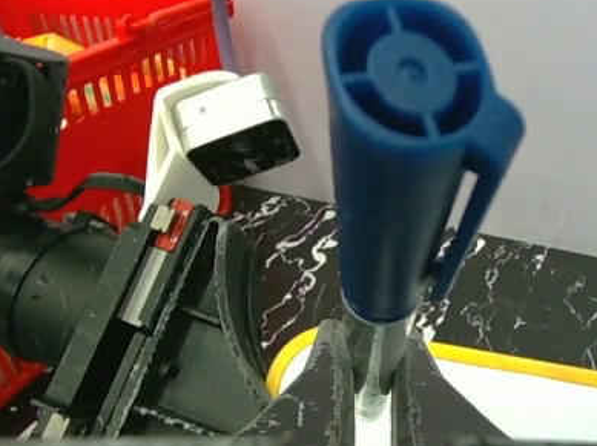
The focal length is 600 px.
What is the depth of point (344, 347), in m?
0.124
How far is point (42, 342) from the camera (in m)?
0.223
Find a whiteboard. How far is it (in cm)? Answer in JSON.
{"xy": [534, 408], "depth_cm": 21.1}
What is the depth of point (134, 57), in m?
0.478
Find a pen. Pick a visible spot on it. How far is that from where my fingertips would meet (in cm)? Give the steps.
Where the fingertips would meet: pixel (377, 343), depth ≈ 14.9 cm
Pen: pixel (421, 120), depth ≈ 4.8 cm
Forward = object depth - fingertip depth = 4.8 - 14.9 = -10.1 cm
Right of the fingertips ≈ 0.5 cm
Down from the fingertips ≈ -3.1 cm
Distance = √(forward² + right² + down²) = √((-10.1)² + 0.5² + (-3.1)²) = 10.6 cm
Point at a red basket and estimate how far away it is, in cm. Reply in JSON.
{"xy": [145, 36], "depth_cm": 47.9}
